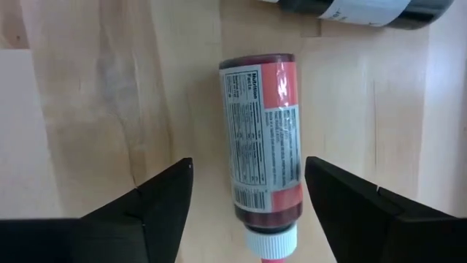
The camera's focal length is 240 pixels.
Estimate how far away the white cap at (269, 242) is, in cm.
11.8
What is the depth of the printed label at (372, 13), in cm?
12.2
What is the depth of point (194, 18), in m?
0.12
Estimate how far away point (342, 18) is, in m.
0.12
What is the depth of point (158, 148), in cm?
12.9
